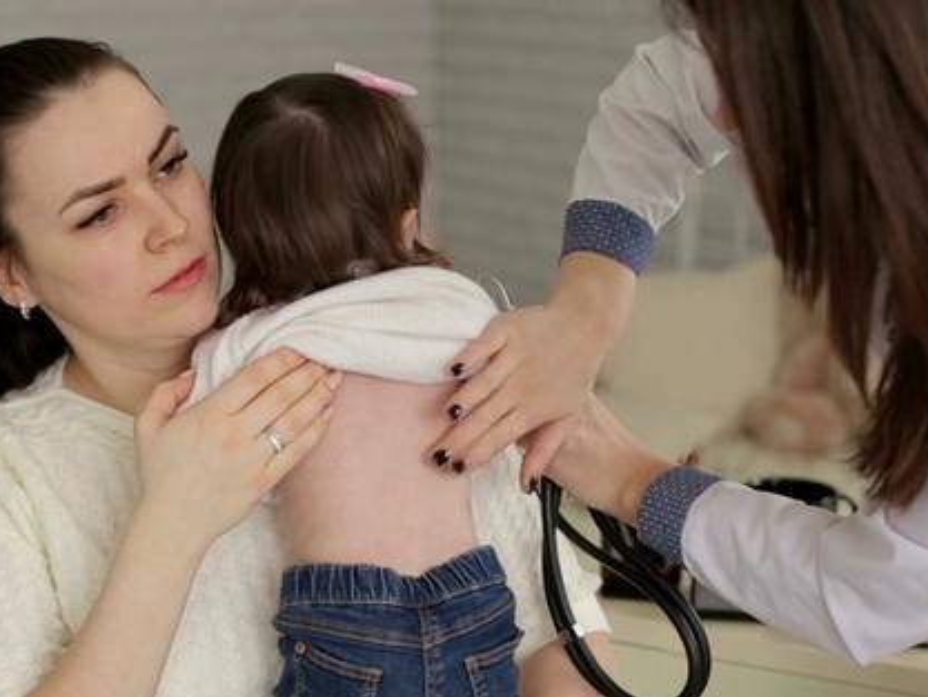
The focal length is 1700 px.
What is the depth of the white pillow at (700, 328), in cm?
293.0
